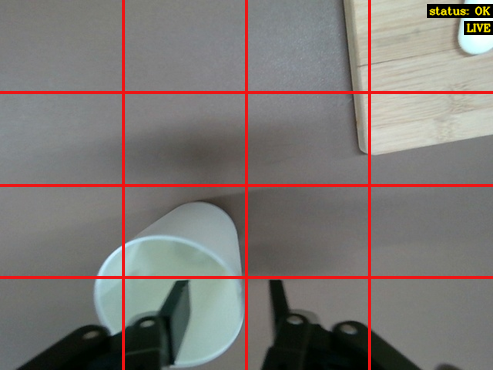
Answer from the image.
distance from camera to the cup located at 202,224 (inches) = 7
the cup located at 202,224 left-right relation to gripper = left
